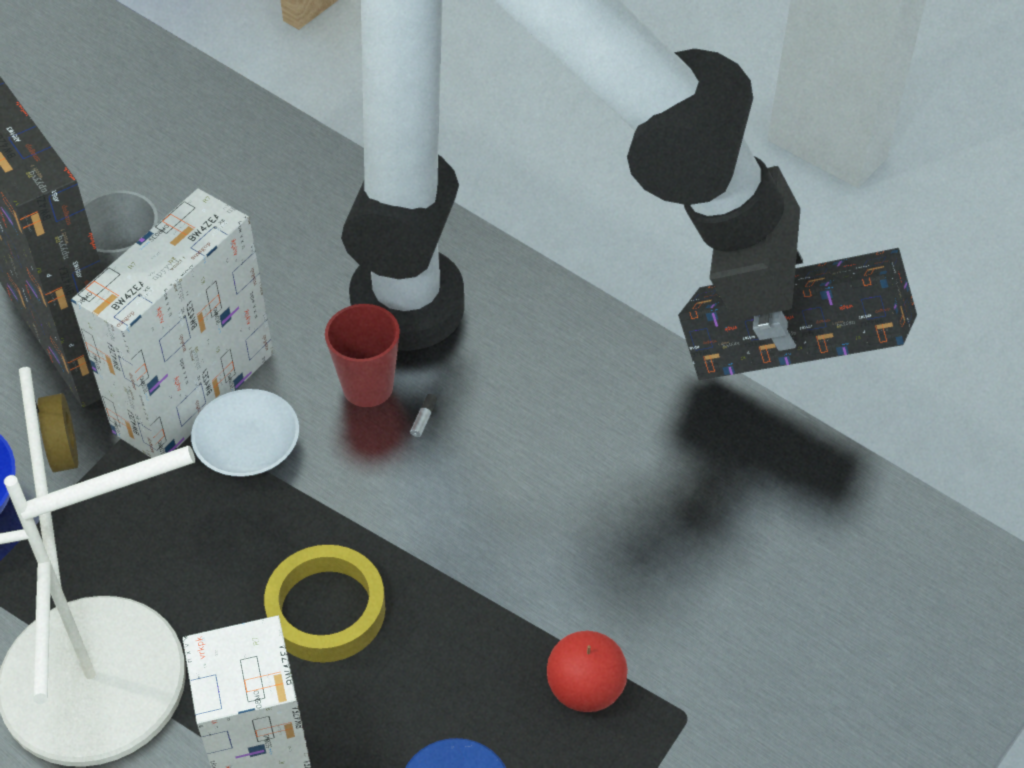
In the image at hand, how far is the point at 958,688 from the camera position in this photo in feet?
4.584

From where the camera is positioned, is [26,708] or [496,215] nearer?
[26,708]

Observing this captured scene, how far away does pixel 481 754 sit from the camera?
4.124 ft

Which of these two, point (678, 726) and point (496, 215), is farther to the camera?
point (496, 215)

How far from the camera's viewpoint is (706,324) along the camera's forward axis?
150.5 centimetres

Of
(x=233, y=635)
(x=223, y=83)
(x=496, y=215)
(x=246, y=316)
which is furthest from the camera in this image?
(x=496, y=215)

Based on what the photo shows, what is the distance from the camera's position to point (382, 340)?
1.565 meters

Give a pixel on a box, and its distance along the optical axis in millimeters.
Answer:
(246, 697), 1179 millimeters

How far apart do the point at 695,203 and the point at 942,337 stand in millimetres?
1195

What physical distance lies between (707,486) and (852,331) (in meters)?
0.191

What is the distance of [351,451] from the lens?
5.059 feet

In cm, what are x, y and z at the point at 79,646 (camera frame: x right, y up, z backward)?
(-34.2, -20.8, -134.3)

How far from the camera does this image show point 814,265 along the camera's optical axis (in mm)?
1514

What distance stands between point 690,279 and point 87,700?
1349 mm

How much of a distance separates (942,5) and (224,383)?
1776 mm

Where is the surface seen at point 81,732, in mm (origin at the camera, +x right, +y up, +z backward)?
(-344, -278, -1357)

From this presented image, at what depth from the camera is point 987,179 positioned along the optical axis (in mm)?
2632

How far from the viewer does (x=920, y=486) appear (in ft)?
4.985
